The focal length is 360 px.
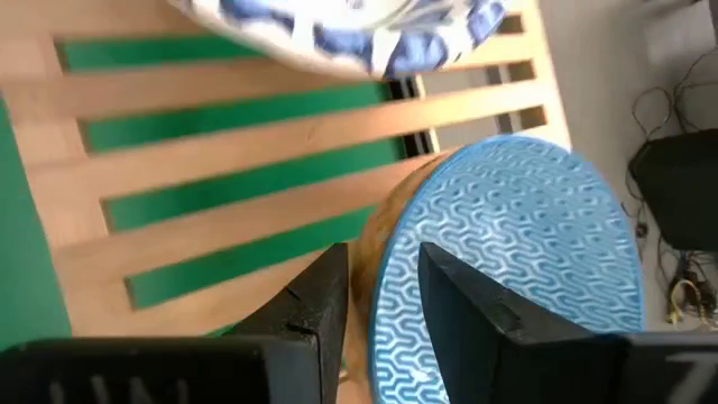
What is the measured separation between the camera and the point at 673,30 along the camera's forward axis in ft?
7.282

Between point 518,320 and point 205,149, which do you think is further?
point 205,149

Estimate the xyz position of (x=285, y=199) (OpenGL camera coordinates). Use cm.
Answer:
(-2.7, 0.1, -14.0)

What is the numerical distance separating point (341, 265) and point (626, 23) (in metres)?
2.672

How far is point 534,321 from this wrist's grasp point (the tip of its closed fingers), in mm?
52

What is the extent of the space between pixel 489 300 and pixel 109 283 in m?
0.116

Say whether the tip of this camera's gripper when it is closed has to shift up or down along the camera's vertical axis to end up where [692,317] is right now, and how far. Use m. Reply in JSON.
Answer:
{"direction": "down", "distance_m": 0.669}

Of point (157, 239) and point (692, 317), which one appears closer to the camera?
point (157, 239)

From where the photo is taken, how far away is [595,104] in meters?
1.873

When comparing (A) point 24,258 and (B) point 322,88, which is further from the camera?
(B) point 322,88

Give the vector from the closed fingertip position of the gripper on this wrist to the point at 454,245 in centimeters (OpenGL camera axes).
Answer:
(2.9, 0.1, -3.8)

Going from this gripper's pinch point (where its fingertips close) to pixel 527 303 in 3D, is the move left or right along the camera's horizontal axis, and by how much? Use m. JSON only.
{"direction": "right", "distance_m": 0.021}

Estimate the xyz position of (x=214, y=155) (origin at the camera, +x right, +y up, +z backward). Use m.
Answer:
(-0.054, 0.018, -0.140)

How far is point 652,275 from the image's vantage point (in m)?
2.015

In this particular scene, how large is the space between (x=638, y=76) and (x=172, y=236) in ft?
8.692

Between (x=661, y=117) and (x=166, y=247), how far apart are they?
275.4 cm

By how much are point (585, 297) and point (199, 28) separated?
0.628 feet

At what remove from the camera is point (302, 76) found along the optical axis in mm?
161

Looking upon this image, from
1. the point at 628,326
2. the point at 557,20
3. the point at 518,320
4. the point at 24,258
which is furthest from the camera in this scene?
the point at 557,20

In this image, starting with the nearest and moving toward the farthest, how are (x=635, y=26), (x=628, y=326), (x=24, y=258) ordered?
(x=24, y=258) → (x=628, y=326) → (x=635, y=26)

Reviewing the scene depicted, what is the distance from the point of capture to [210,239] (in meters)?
0.128

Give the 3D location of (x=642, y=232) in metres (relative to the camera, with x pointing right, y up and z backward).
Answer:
(1.584, -0.166, -1.997)

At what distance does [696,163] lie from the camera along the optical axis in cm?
174.8

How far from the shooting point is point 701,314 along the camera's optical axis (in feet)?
7.246

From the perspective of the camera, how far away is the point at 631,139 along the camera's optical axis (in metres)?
1.993

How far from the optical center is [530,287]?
0.155m

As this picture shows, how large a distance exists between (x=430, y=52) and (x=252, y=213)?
0.269ft
